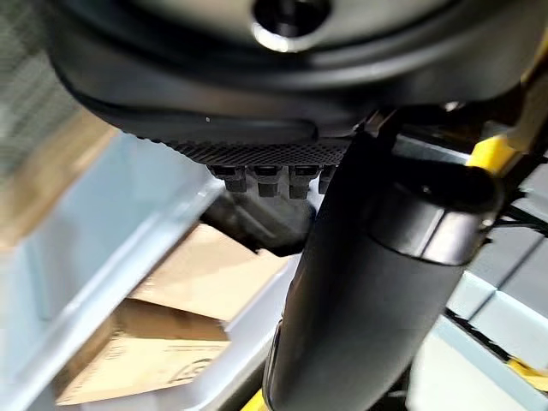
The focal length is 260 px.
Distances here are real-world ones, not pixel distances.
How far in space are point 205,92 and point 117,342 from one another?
0.408 m

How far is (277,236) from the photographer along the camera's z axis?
1.576 feet

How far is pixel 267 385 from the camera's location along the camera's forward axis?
0.327ft

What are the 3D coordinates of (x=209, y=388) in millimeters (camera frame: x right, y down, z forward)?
(-168, 378, 569)

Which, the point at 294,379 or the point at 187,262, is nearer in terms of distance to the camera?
the point at 294,379

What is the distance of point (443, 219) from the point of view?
5.3cm

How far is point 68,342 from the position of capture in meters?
0.267

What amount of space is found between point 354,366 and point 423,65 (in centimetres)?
7.5

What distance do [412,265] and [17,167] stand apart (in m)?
0.750

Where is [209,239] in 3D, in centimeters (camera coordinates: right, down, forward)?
(-12.1, 3.7, 40.8)

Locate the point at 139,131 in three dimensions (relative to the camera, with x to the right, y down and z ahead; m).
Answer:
(-0.037, -0.021, 0.066)

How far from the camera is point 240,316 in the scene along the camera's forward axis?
59.9cm

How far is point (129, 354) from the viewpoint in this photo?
375 millimetres

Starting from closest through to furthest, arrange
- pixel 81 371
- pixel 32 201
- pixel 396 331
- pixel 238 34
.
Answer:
1. pixel 238 34
2. pixel 396 331
3. pixel 81 371
4. pixel 32 201

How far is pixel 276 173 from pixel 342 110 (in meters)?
0.070

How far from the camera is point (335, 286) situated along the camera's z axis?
7.0cm

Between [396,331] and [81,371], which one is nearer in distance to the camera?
[396,331]

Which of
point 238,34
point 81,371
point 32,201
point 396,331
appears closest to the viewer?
point 238,34

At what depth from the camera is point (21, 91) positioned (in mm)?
470

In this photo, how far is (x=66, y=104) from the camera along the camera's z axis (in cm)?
52.1

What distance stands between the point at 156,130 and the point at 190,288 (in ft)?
1.393
